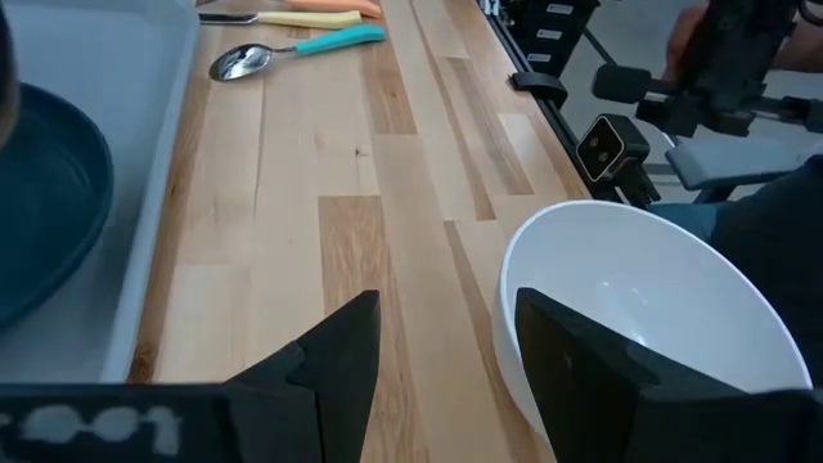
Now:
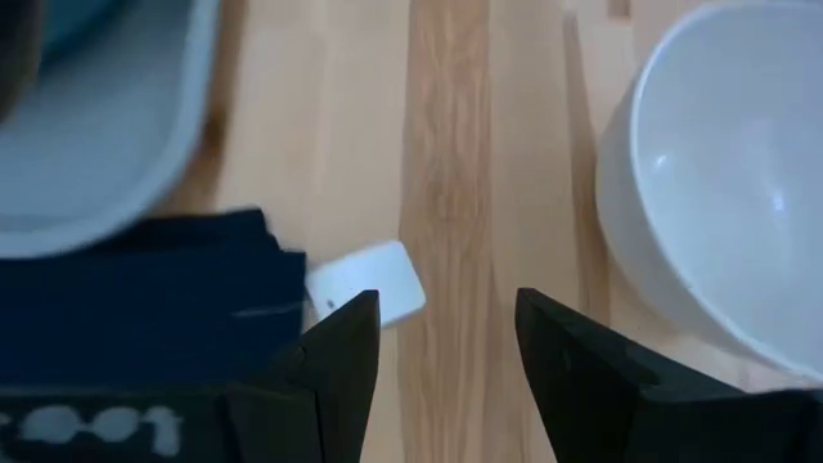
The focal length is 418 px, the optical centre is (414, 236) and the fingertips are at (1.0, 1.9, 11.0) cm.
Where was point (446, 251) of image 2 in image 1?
[381, 446]
